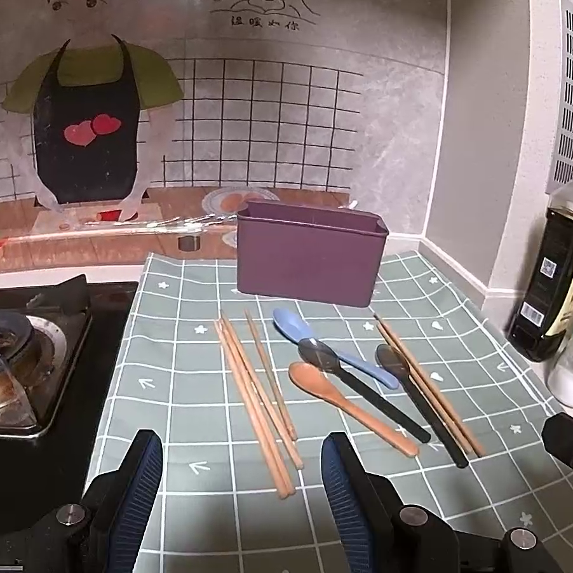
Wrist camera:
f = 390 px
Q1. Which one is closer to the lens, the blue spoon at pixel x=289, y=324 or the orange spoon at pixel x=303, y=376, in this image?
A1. The orange spoon.

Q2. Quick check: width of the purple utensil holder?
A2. 17.7 cm.

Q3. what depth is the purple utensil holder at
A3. 46.4 cm.

